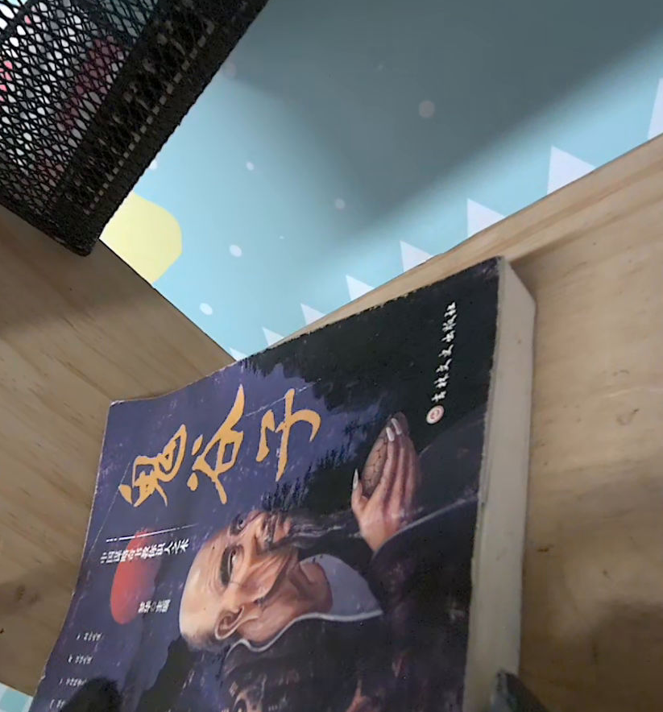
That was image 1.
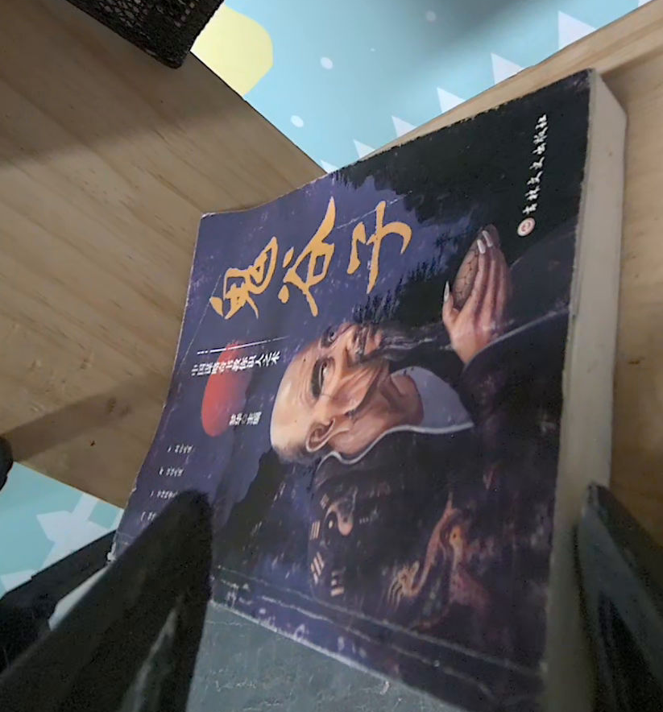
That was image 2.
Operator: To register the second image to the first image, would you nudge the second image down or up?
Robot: down
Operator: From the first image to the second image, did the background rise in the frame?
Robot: yes
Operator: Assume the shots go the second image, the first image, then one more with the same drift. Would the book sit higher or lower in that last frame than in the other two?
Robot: lower
